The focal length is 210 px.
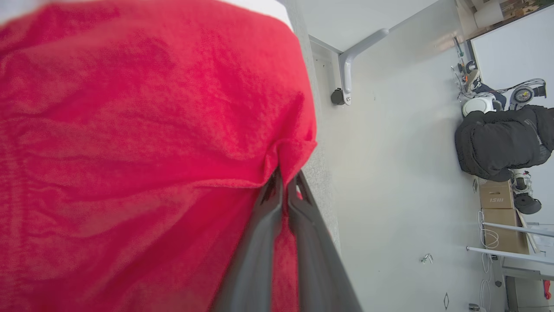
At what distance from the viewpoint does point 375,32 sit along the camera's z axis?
69.9 centimetres

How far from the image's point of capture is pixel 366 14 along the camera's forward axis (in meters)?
0.625

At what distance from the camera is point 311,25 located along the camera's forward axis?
67.9 centimetres
